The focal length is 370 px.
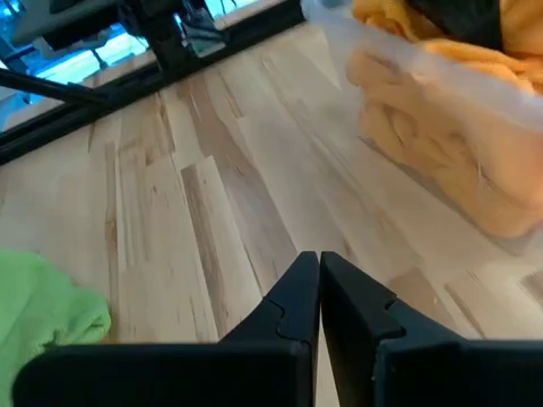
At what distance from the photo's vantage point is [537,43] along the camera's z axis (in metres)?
0.214

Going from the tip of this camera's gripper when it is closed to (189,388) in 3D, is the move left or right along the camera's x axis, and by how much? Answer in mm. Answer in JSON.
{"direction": "left", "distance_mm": 23}

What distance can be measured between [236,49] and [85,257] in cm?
39.9

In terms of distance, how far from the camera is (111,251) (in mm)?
406

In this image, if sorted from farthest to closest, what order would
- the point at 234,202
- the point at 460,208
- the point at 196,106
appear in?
the point at 196,106 → the point at 234,202 → the point at 460,208

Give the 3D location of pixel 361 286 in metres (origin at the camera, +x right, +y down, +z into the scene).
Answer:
(0.020, 0.018, 0.080)

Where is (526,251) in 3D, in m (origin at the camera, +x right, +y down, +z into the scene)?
(0.191, 0.036, 0.264)

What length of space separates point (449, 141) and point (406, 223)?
8.5 centimetres

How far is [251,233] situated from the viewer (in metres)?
0.360

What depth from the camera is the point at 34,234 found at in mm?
470

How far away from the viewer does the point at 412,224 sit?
310mm

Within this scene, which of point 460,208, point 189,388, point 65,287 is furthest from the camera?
point 65,287

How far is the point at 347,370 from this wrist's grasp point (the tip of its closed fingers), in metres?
0.037

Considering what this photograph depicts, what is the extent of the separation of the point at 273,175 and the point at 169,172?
144 millimetres

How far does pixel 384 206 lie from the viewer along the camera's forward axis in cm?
33.1

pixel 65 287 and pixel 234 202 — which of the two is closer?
pixel 65 287

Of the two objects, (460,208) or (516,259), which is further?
(460,208)

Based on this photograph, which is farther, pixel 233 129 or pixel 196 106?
pixel 196 106

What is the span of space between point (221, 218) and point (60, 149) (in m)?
0.361

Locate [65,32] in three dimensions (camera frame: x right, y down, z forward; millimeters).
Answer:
(-481, -400, 871)

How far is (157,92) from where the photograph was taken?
2.009ft

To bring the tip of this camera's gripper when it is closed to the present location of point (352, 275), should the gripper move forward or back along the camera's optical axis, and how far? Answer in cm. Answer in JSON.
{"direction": "back", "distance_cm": 2.2}

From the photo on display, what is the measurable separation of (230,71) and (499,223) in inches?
17.82

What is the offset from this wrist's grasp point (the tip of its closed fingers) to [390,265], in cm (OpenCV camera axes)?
(8.2, 3.1, 18.5)

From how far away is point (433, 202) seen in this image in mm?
317

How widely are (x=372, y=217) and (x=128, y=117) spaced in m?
0.437

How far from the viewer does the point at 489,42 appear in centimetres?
23.2
